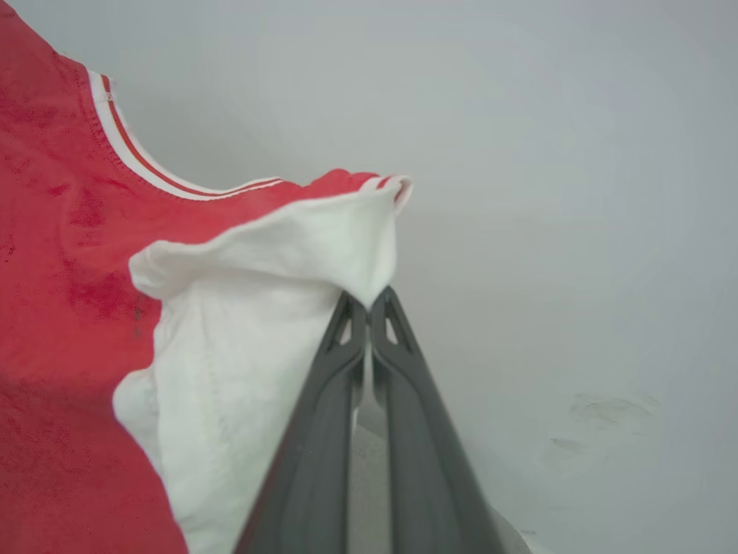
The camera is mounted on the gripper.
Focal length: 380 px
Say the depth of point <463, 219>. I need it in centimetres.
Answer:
Point <463, 219> sits 39.4 centimetres from the camera.
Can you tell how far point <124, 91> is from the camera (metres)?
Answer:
The estimated depth of point <124, 91> from the camera is 0.439 metres.
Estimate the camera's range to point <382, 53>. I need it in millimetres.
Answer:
Point <382, 53> lies at roughly 332 millimetres from the camera.
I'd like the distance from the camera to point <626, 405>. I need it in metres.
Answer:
From where the picture was taken, point <626, 405> is about 0.456 metres away.
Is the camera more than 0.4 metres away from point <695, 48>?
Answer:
Nope
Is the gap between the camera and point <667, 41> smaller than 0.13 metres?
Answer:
Nope
